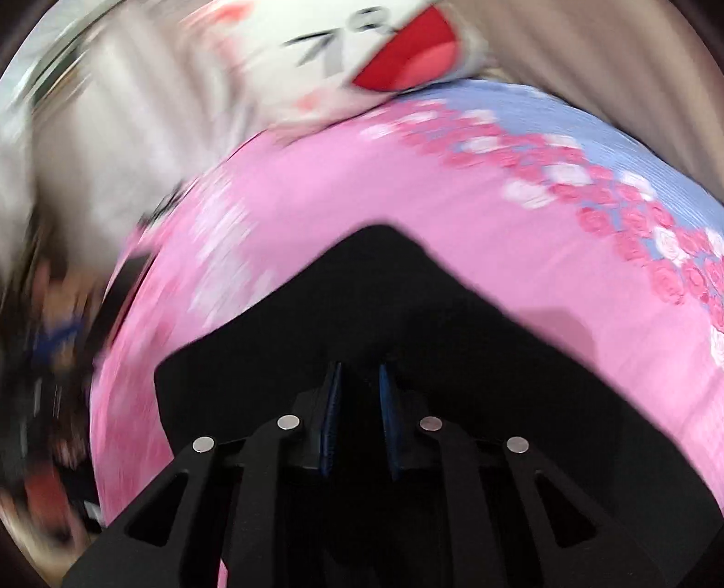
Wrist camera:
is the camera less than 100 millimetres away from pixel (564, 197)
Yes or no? no
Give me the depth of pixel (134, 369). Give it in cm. 17 centimetres
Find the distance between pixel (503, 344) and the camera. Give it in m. 0.11 metres
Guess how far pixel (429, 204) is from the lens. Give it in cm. 17 centimetres
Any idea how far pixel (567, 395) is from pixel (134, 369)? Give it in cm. 28 centimetres
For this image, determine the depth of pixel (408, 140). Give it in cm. 23 centimetres
